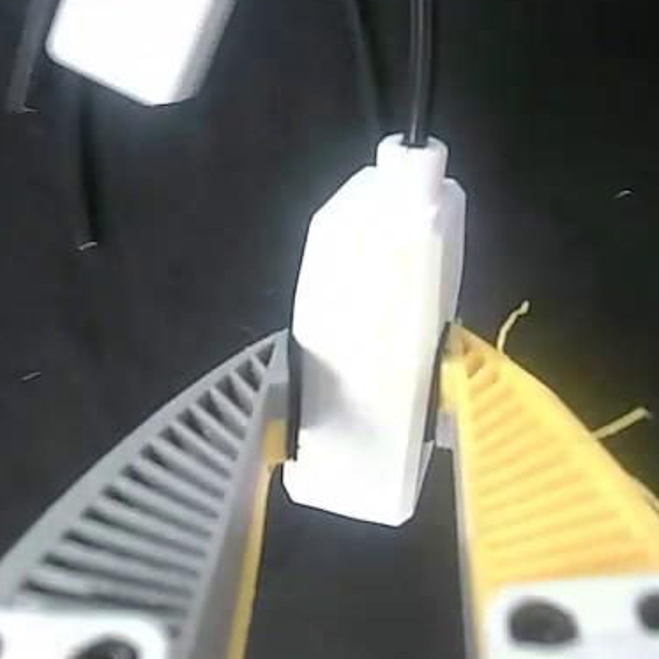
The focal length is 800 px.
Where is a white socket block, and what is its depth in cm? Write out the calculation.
Pixel: (380, 269)
Opposite edges: (294, 313), (439, 337)
Size in the image = √((439 − 294)² + (337 − 313)²) = 147 px
Actual size ≈ 2.3 cm
Depth = focal length × actual size ÷ size in the image = 800 × 2.3 ÷ 147 = 12.5 cm
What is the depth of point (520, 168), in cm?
19.8
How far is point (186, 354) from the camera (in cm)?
22.0
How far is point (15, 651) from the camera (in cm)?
6.8
